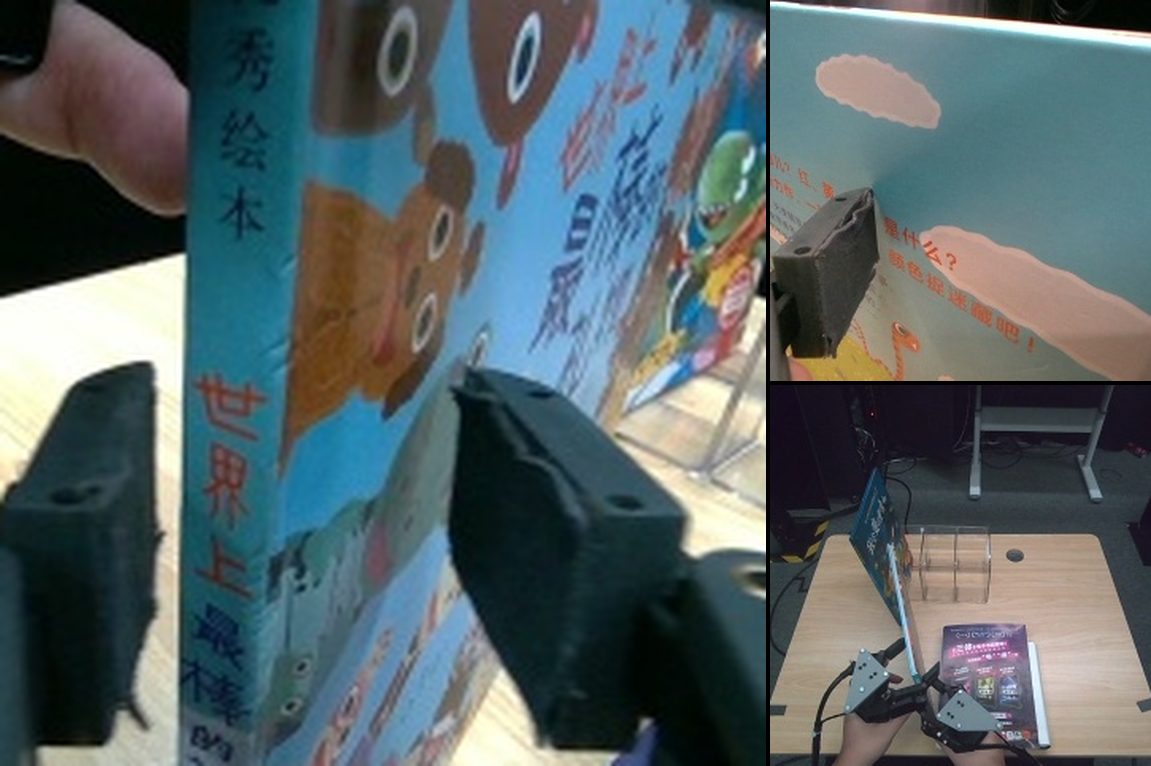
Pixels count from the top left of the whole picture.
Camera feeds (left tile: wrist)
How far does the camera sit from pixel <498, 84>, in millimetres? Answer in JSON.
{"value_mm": 119}
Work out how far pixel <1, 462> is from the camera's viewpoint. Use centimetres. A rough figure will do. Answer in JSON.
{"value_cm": 32}
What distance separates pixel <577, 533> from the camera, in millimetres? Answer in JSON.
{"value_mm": 77}
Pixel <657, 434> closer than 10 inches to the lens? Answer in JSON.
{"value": false}
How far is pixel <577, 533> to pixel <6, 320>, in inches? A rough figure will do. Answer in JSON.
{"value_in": 16}
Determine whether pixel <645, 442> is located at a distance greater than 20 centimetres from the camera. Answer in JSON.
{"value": true}
